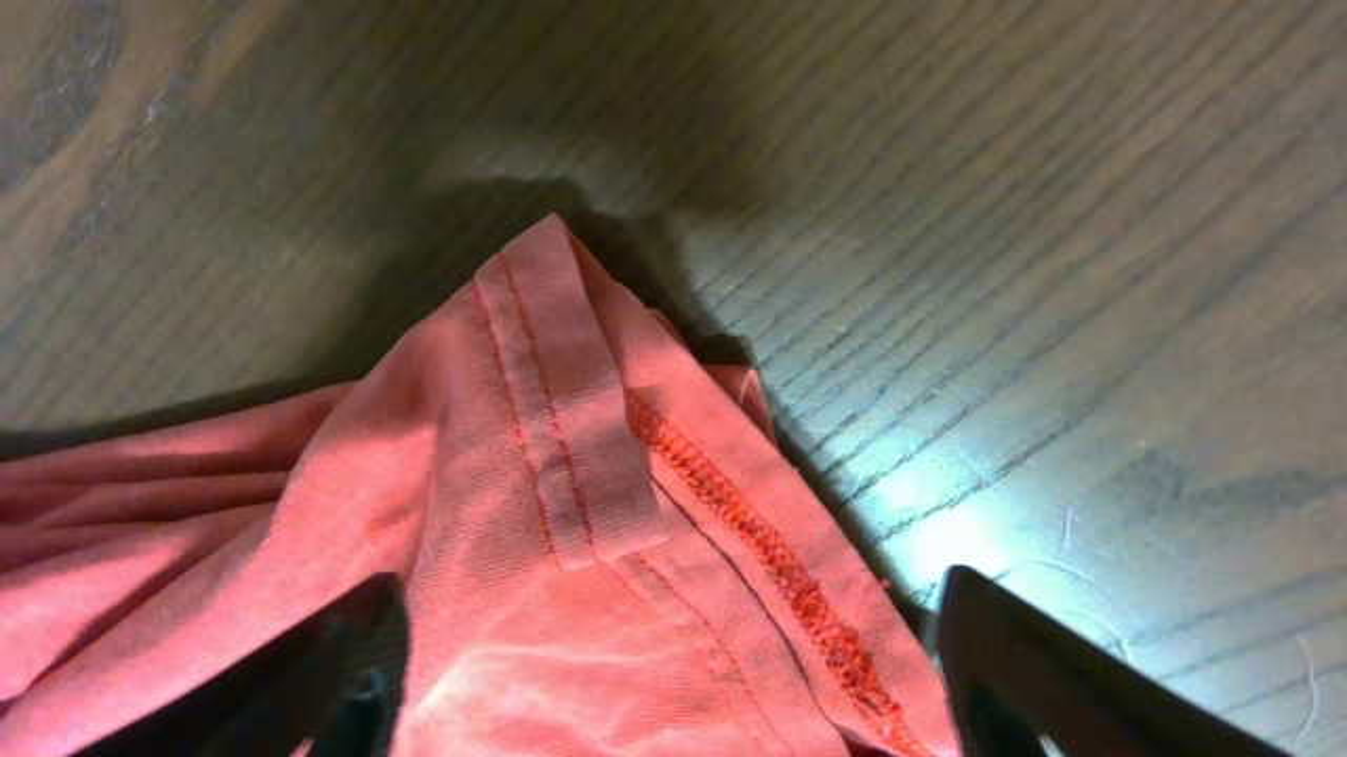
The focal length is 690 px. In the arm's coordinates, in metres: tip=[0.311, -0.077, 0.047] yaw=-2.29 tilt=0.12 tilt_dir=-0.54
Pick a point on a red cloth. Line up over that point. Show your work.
Red cloth: at (539, 469)
Going straight down, the gripper lands at: (672, 495)
Offset right in the image ~ -0.021 m
Offset up in the image ~ 0.013 m
Image right, in the arm's axes = (cos(yaw), sin(yaw)) = (cos(-2.29), sin(-2.29)) = (-0.659, -0.752)
Image up, in the arm's axes = (-sin(yaw), cos(yaw)) = (0.752, -0.659)
Move = offset right * image right + offset up * image up = -0.021 * (-0.659, -0.752) + 0.013 * (0.752, -0.659) = (0.024, 0.007) m
New position = tip + move = (0.311, -0.077) + (0.024, 0.007) = (0.335, -0.070) m
Distance to move = sqrt(0.024**2 + 0.007**2) = 0.025 m
Lined up to begin with (within 0.02 m)? 0.025 >= 0.02, so no
